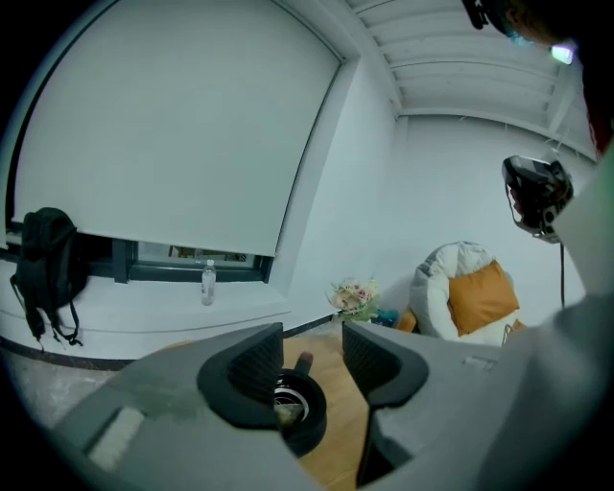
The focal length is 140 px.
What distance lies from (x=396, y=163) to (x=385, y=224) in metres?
0.76

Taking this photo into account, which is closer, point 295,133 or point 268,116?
point 268,116

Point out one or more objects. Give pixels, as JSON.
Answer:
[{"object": "black teapot", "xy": [320, 414]}, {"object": "tea bag", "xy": [289, 412]}]

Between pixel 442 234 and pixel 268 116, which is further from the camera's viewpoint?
pixel 442 234

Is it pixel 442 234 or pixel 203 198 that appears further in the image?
pixel 442 234

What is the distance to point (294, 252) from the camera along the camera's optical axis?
88.8cm

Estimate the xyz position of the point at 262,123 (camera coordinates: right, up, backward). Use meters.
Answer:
(-0.268, 0.694, -0.646)

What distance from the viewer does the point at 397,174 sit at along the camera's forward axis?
1.41 metres

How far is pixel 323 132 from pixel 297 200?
507mm

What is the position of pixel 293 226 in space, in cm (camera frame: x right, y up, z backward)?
(-10.8, 12.5, -91.2)

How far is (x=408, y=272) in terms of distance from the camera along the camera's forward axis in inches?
50.67

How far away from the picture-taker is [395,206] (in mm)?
1415

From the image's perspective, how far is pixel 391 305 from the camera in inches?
52.91

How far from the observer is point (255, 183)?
75.1 cm

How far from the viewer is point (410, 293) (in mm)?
843

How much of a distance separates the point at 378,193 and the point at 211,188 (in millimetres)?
1438

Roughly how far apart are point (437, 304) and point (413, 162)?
150.7 centimetres

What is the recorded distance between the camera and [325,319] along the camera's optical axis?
134.9 centimetres
